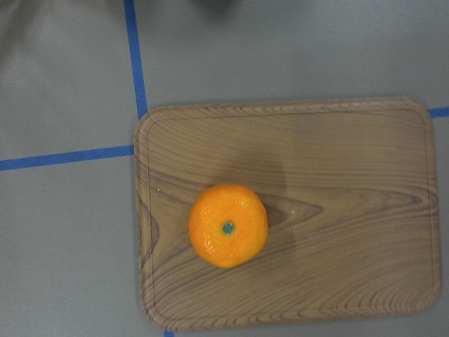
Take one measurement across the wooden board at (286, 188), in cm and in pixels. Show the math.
Actual span ~ 21.8 cm
Opposite edges: (283, 102), (292, 321)
Span in the image = sqrt((292 - 283)**2 + (321 - 102)**2) = 219 px
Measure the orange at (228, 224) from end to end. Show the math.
Actual span ~ 6.9 cm
Opposite edges: (228, 184), (228, 267)
Span in the image = 267 - 184 = 83 px
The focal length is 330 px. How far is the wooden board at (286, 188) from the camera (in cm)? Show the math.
Depth = focal length * actual span / span in the image = 330 * 21.8 / 219 = 32.8 cm
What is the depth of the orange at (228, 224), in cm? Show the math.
Depth = focal length * actual span / span in the image = 330 * 6.9 / 83 = 27.4 cm
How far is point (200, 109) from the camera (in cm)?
32.2
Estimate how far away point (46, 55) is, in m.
0.326
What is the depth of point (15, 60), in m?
0.325
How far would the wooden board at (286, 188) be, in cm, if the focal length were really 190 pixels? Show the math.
Depth = focal length * actual span / span in the image = 190 * 21.8 / 219 = 18.9 cm
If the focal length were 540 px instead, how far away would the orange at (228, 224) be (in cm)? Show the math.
Depth = focal length * actual span / span in the image = 540 * 6.9 / 83 = 44.9 cm
